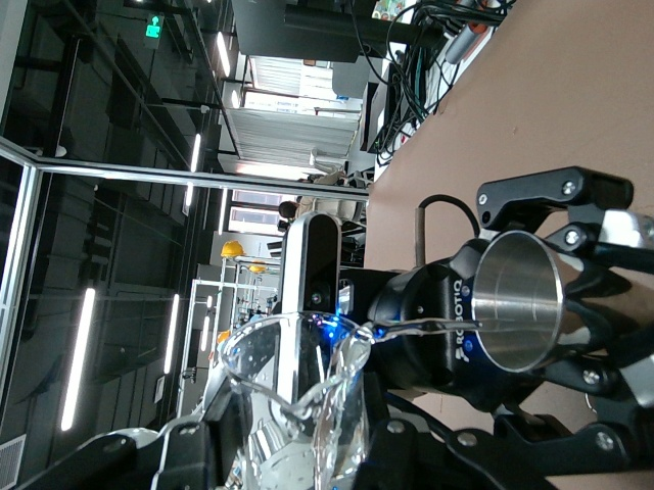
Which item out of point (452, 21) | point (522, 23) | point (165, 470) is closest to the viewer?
point (165, 470)

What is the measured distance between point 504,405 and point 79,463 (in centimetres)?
17.2

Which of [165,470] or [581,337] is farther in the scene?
[581,337]

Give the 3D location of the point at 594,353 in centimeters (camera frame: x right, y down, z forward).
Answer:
(9.8, 4.0, 14.6)

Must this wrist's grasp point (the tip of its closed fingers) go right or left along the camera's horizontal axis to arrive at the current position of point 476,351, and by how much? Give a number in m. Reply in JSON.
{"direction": "right", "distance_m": 0.079}

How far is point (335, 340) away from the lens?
5.89 inches

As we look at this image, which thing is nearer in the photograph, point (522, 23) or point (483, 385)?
point (483, 385)

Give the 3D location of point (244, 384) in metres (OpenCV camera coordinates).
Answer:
(-0.029, 0.047, 0.135)

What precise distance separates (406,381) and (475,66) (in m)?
0.574

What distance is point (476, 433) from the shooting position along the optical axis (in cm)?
10.7

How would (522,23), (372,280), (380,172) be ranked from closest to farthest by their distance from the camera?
(372,280) < (522,23) < (380,172)

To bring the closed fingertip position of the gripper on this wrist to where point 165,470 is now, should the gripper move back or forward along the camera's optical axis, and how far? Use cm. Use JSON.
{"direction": "back", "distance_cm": 7.3}

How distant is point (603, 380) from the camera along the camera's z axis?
0.454 feet

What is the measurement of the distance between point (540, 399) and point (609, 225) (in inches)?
12.41

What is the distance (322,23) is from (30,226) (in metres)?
1.141

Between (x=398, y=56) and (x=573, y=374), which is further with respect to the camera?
(x=398, y=56)

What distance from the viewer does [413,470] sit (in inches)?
3.71

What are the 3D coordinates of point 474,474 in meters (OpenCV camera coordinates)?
(0.036, 0.056, 0.096)

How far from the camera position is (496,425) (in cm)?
18.1

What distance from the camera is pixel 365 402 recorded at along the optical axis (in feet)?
0.437

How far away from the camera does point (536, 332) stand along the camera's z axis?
14.7 cm

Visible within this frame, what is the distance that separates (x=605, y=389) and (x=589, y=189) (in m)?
0.073

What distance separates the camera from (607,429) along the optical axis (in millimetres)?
138

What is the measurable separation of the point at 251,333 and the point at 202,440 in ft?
0.158

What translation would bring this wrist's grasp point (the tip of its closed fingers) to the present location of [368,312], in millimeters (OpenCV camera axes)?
(35, -19, 82)

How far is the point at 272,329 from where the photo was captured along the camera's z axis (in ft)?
0.505

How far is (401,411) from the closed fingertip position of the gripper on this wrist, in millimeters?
43
